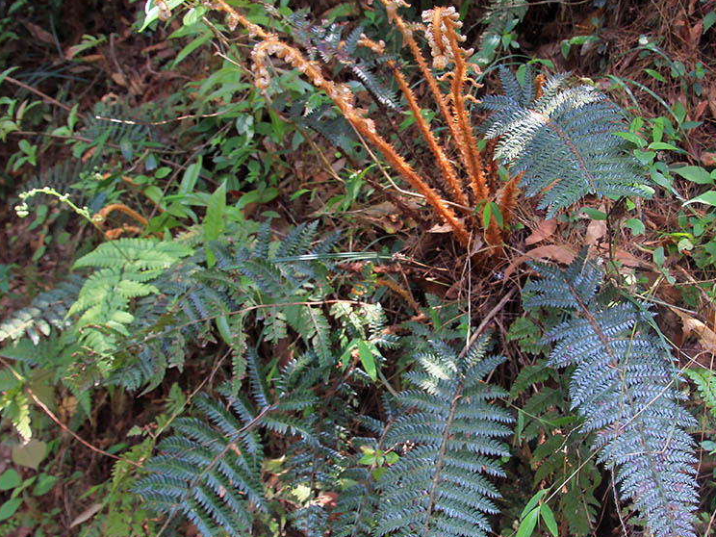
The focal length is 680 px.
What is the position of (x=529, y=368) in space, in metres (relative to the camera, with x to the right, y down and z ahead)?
(0.41, 0.24, 1.59)

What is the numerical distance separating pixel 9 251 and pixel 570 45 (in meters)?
2.32

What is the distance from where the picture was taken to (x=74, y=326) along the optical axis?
191cm

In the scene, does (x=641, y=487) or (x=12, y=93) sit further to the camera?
(x=12, y=93)

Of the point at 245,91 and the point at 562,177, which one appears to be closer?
the point at 562,177

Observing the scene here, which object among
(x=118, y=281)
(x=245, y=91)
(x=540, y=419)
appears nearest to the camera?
(x=540, y=419)

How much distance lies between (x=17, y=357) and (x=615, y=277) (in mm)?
1638

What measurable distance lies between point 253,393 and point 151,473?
353 mm

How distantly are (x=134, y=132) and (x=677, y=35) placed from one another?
1.83 m

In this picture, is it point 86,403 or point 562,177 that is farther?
point 86,403

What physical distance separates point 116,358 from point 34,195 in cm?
144

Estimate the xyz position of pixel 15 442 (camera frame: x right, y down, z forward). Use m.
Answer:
(-1.20, 0.61, 2.52)

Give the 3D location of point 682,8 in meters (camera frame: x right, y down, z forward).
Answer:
(0.95, -0.77, 1.89)

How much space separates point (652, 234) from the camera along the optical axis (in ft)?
5.66

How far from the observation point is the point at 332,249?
196 cm

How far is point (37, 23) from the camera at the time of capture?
9.80 feet

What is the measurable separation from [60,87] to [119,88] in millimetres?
305

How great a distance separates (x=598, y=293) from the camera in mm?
1556

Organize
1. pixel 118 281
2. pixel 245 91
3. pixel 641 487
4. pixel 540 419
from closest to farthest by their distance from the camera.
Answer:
1. pixel 641 487
2. pixel 540 419
3. pixel 118 281
4. pixel 245 91

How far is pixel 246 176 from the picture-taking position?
2336 mm

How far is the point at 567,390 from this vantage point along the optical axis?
1.57 metres

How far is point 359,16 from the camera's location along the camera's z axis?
2.32 metres

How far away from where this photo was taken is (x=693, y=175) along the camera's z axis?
1.50 m
